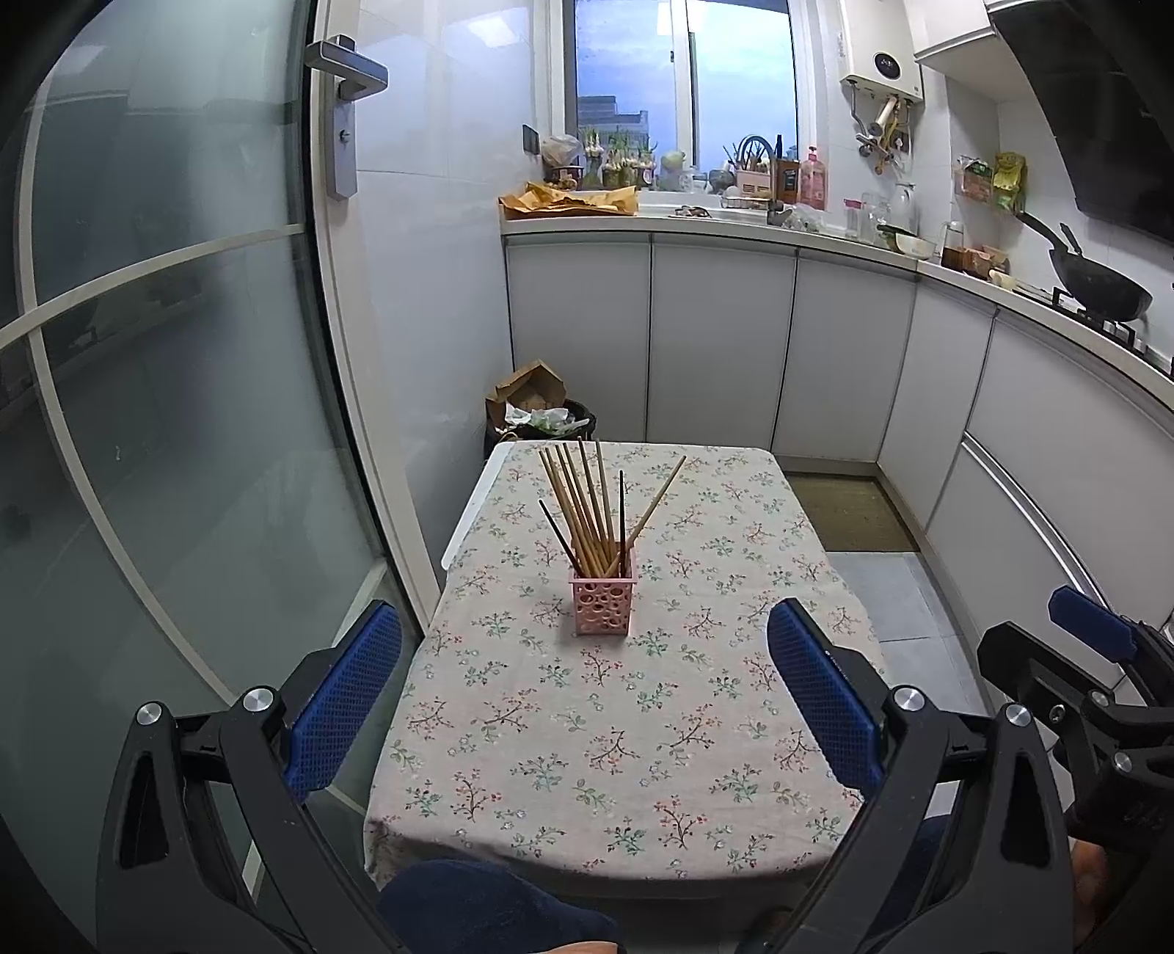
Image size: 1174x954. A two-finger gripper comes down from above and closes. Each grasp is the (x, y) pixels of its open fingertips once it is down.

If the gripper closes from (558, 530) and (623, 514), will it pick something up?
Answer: Yes

